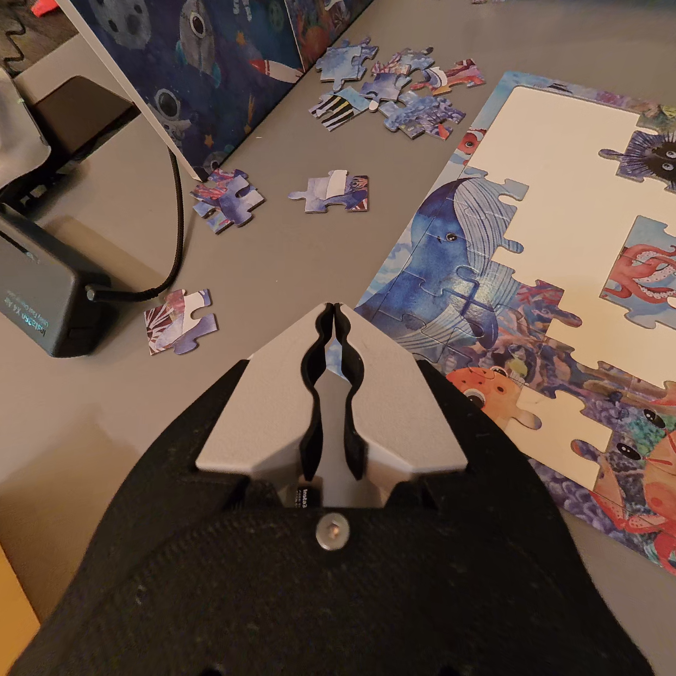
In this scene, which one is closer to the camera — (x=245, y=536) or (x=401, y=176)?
(x=245, y=536)

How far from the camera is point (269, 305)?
0.19 meters

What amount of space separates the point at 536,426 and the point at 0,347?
351 mm

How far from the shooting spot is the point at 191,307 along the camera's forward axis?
197 millimetres

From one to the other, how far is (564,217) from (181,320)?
0.27 m

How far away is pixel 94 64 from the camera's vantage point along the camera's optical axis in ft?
1.00

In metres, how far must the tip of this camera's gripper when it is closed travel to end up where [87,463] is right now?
0.17

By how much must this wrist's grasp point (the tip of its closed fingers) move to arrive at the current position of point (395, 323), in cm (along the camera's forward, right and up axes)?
(2.8, 3.6, -0.5)

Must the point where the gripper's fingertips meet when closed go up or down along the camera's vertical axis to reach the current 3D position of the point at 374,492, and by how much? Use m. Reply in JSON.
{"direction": "down", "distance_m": 0.097}

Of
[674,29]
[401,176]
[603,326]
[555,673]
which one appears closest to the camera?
[555,673]

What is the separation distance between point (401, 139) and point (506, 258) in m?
0.13

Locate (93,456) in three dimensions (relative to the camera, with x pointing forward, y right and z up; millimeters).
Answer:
(170, -147, -71)

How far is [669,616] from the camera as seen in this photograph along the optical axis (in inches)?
4.91

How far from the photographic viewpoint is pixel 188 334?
0.625 feet

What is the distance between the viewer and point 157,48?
6.93 inches

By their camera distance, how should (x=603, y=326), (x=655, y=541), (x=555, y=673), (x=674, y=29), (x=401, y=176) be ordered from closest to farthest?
1. (x=555, y=673)
2. (x=655, y=541)
3. (x=603, y=326)
4. (x=401, y=176)
5. (x=674, y=29)

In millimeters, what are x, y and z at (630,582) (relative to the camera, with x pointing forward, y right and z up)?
(130, 134, -111)

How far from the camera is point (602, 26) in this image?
0.25 meters

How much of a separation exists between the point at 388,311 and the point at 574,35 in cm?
31.5

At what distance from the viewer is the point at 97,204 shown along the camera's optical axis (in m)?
0.24

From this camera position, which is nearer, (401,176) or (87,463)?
(87,463)

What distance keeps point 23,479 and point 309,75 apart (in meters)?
0.38

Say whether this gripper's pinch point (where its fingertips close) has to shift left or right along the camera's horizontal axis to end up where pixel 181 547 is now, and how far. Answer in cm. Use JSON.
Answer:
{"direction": "left", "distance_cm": 2.7}

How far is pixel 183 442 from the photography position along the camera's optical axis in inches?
2.74

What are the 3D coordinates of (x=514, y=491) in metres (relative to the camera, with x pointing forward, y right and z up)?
(0.060, 0.037, -0.032)

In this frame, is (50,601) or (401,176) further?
(401,176)

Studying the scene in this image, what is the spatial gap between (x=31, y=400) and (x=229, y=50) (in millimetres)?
281
